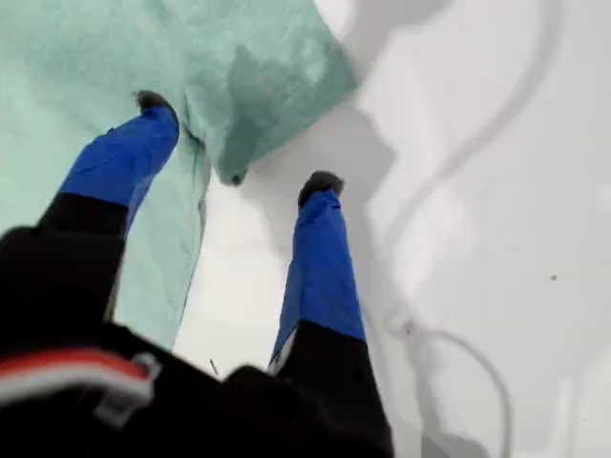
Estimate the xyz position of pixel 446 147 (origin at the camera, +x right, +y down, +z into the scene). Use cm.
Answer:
(6.5, -3.7, 21.1)

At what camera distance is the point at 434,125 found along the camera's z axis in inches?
8.28

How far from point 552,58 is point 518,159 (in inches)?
1.62

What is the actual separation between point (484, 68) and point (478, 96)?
0.038 ft

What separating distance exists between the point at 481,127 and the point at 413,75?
0.121 ft

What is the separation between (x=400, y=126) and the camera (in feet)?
0.704

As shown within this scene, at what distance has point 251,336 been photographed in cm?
31.3

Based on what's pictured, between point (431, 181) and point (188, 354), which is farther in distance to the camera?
point (188, 354)

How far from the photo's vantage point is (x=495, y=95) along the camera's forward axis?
0.651 ft

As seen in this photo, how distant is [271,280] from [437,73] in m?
0.155

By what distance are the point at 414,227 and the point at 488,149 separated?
0.048 meters

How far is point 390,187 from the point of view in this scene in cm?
22.4

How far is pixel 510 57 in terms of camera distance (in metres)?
0.193

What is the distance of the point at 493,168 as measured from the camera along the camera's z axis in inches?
8.12

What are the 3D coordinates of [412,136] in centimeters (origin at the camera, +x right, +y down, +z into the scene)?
(5.0, -4.2, 21.4)

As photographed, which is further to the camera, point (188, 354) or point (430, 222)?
point (188, 354)

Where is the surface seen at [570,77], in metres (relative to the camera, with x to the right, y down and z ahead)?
(0.106, -0.060, 0.187)

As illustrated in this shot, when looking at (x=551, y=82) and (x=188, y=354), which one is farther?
(x=188, y=354)

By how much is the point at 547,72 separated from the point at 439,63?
0.138 feet

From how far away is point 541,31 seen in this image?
0.187 m

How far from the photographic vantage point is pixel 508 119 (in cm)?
19.9
